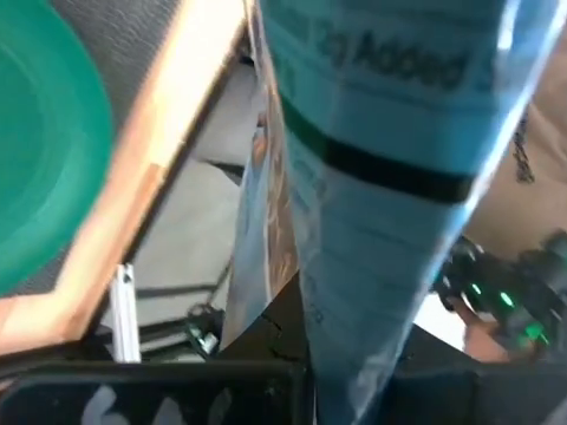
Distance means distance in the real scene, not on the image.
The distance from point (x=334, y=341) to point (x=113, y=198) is 36.4 cm.
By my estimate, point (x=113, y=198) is 38.0 cm from the camera.
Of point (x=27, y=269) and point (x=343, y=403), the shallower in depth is point (x=343, y=403).
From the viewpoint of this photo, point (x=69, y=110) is 27.3 cm away.
